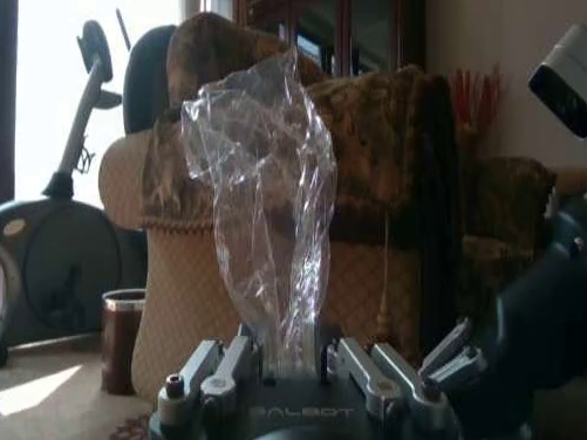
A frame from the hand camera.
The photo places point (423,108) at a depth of 528 millimetres.
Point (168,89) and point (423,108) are 861 millimetres apart.
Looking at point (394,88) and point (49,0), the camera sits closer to point (394,88).
